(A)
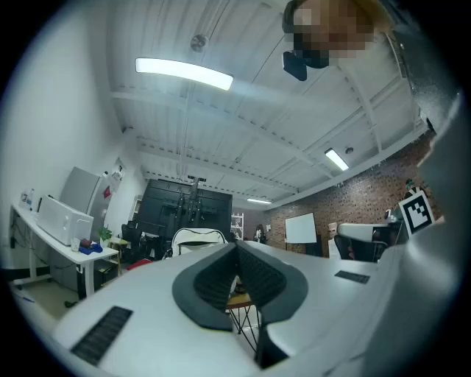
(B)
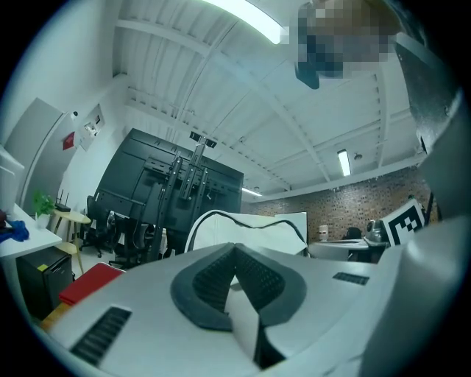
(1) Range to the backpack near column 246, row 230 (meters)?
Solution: It's roughly 0.26 meters from the lens.
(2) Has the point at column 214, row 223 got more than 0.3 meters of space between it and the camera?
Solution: no
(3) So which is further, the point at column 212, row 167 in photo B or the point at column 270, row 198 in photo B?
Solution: The point at column 270, row 198 in photo B is more distant.
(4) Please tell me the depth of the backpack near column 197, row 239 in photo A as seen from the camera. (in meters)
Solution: Somewhere near 0.61 meters.
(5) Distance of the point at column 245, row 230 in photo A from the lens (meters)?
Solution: Estimated at 4.65 meters.
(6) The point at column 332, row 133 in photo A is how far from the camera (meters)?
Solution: Roughly 1.76 meters.
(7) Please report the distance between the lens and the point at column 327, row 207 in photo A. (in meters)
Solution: Around 3.04 meters.
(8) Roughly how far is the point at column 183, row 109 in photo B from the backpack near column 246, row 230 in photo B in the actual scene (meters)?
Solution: Somewhere around 2.38 meters.
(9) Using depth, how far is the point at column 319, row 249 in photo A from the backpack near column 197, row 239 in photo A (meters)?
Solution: Best guess: 3.96 meters.
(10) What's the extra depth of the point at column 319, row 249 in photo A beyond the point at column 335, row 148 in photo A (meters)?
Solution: I'd say 0.62 meters.
